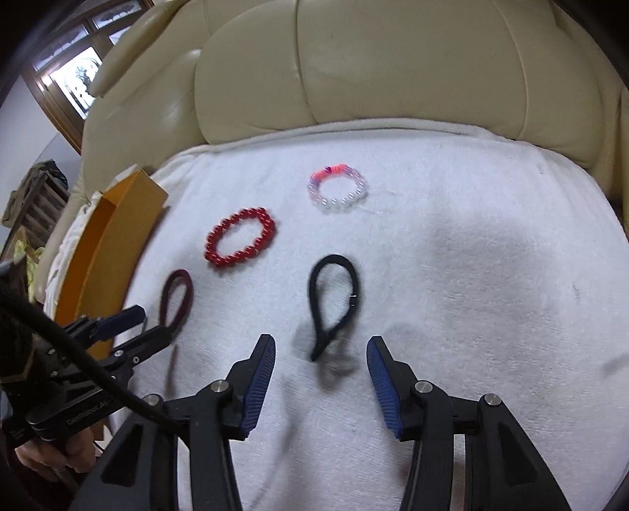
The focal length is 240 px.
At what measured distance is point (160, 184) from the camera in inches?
13.47

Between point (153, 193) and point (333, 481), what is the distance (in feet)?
1.156

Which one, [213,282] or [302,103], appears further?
[302,103]

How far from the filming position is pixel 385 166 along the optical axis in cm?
19.7

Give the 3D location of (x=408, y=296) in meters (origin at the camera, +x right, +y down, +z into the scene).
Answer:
(0.055, 0.012, 0.140)

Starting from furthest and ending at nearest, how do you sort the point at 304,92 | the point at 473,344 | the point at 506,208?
the point at 304,92, the point at 506,208, the point at 473,344

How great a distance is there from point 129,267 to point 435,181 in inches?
13.48

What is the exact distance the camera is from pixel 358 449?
0.107 meters

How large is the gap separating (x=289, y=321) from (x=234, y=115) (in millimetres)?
321

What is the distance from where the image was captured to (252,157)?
271mm

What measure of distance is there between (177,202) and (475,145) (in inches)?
14.49

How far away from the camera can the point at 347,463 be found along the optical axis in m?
0.105

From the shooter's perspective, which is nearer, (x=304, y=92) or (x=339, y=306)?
(x=339, y=306)

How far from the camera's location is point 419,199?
0.170 m

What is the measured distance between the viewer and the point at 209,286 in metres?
0.182

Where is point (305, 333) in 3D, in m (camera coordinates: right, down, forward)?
(-0.008, 0.034, 0.145)

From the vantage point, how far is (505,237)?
136mm

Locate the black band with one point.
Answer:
[333,305]
